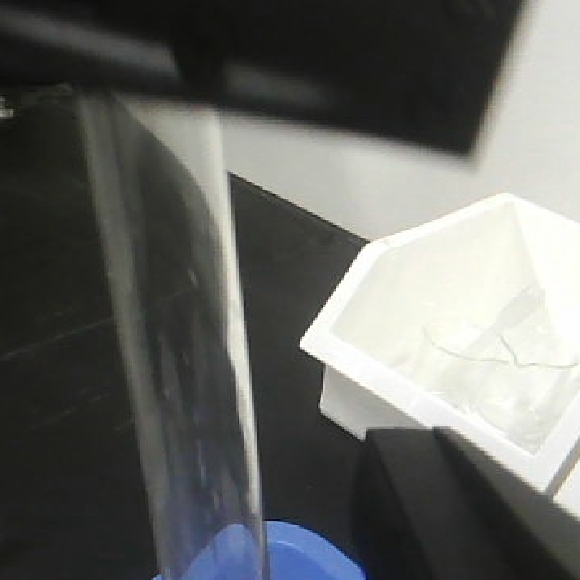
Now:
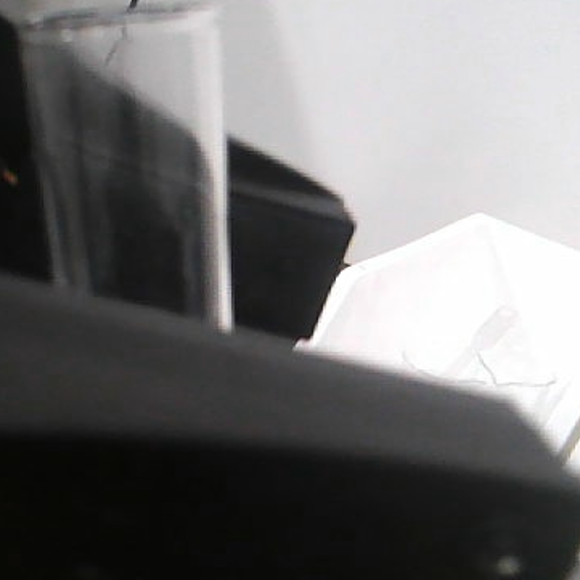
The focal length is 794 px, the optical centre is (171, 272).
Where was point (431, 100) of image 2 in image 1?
hidden
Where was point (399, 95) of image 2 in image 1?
hidden
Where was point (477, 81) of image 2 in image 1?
hidden
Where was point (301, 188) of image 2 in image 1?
moved
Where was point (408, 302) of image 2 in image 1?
[432, 279]
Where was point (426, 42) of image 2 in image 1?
hidden
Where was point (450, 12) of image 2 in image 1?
out of view
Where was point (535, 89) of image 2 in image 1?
[572, 63]
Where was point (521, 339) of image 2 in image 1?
[544, 321]
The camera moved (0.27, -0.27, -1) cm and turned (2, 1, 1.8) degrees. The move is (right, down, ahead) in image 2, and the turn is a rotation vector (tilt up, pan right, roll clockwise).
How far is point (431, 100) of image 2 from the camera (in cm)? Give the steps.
In image 1: hidden, so can't triangulate
Depth by eye ≈ 70.3 cm
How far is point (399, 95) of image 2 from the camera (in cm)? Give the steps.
In image 1: hidden, so can't triangulate
Depth by eye ≈ 72.4 cm
